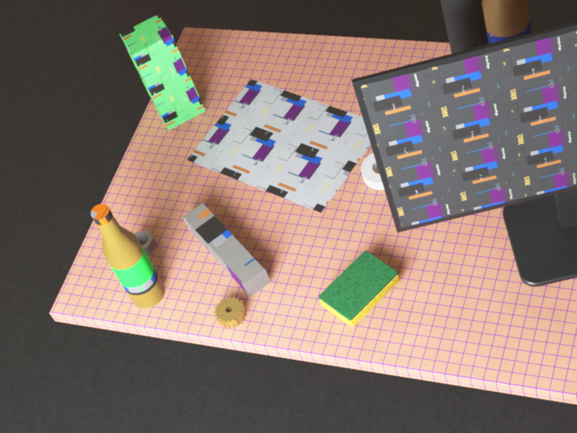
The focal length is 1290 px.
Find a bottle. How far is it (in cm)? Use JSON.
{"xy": [128, 260], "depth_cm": 205.0}
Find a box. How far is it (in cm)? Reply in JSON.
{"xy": [163, 71], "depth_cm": 228.6}
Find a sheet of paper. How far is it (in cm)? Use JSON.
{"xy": [284, 144], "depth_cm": 229.6}
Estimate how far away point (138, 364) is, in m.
2.842
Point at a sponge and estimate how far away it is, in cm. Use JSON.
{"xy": [359, 288], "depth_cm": 204.2}
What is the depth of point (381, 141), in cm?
181.1
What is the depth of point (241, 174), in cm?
227.9
